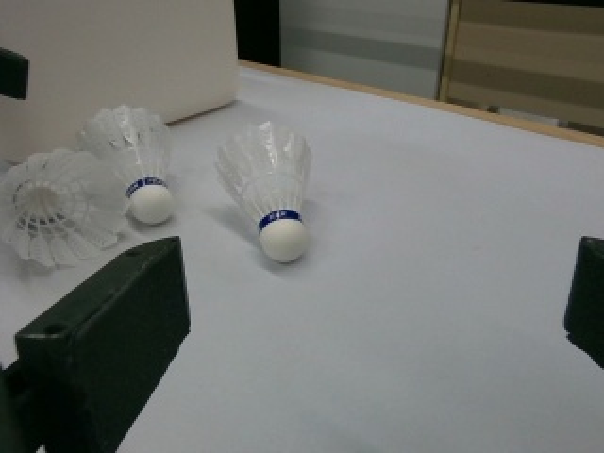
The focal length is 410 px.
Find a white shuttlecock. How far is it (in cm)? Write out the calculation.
Position in the image: (123, 136)
Endpoints: (102, 109), (173, 200)
Span in pixels = √((173 − 102)² + (200 − 109)²) = 115 px
Actual span ≈ 7.8 cm
Depth = focal length × actual span / span in pixels = 410 × 7.8 / 115 = 27.8 cm
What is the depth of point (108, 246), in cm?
24.1
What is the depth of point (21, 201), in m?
0.221
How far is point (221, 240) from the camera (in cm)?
24.8
